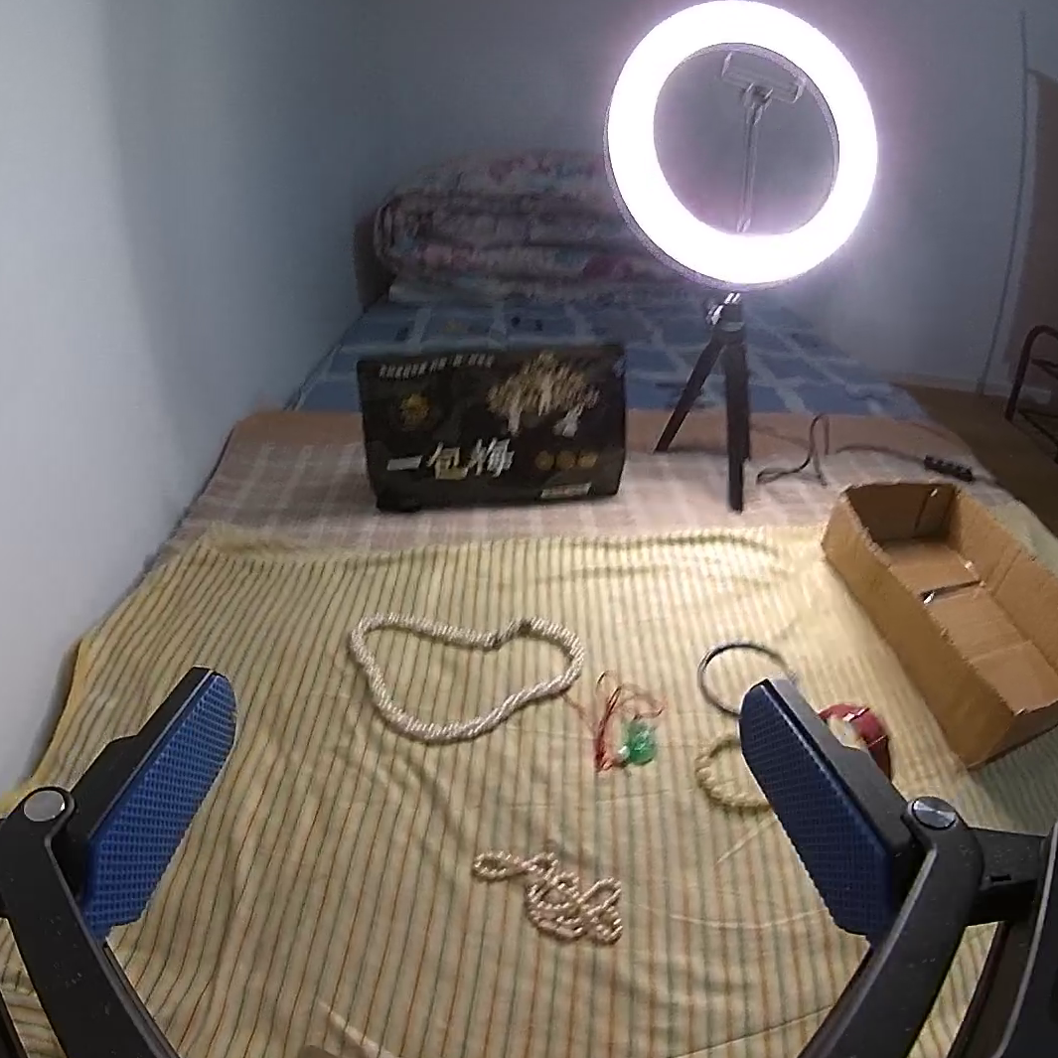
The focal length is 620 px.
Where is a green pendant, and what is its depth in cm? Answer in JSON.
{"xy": [629, 736], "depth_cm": 35.1}
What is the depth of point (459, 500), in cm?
56.4
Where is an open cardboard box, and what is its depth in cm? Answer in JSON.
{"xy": [966, 612], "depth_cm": 40.1}
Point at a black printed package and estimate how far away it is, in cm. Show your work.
Location: (495, 429)
Edge pixels: (362, 434), (626, 416)
Size in pixels = sqrt((626 - 362)^2 + (434 - 416)^2) = 265 px
Actual size: about 23.8 cm
Distance = focal length * actual size / size in pixels = 620 * 23.8 / 265 = 55.7 cm
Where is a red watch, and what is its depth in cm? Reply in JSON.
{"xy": [860, 730], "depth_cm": 27.7}
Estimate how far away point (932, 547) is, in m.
0.476
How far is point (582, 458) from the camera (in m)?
0.558
